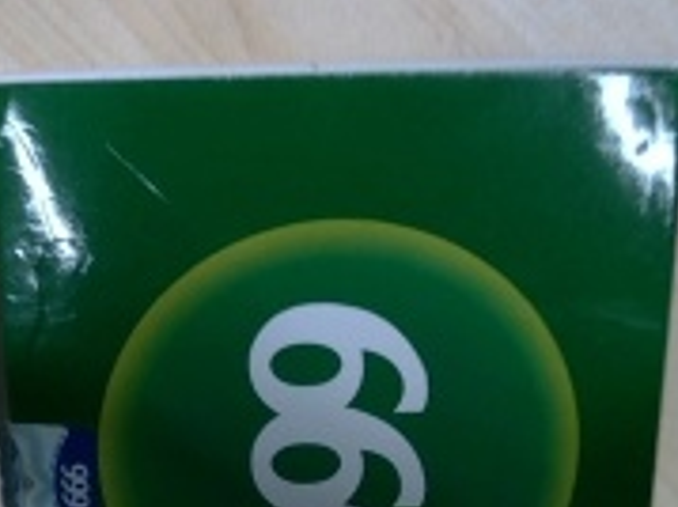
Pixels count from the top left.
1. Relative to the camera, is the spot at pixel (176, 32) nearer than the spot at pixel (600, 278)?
no
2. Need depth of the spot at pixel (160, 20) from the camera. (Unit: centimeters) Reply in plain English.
15.7 cm.
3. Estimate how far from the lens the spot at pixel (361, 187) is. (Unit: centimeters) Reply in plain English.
It's roughly 8.8 cm from the lens.
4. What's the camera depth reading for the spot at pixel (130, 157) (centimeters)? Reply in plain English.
I'd estimate 8.5 cm.
